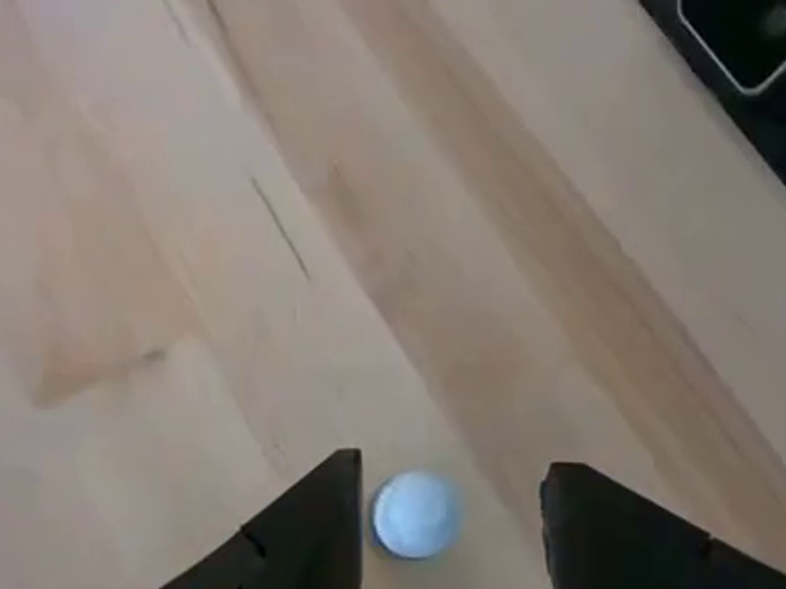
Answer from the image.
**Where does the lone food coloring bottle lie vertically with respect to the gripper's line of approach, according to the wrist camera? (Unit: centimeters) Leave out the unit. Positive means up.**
-1.6

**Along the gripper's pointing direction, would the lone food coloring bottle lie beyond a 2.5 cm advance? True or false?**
false

